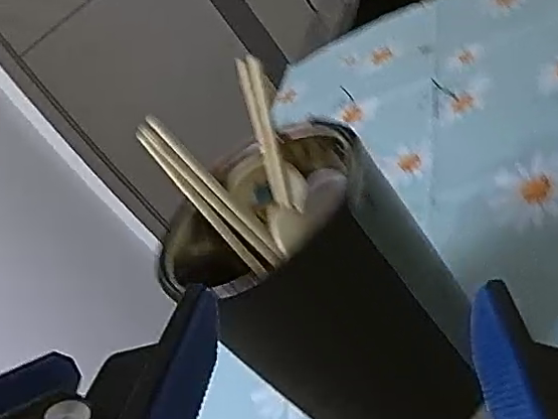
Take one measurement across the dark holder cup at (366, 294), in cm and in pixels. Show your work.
Physical size ≈ 9.5 cm
Edge pixels: (260, 375), (430, 246)
Size in the image = sqrt((430 - 260)^2 + (375 - 246)^2) = 213 px
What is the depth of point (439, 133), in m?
0.523
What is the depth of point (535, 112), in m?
0.472
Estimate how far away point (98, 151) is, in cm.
170.0
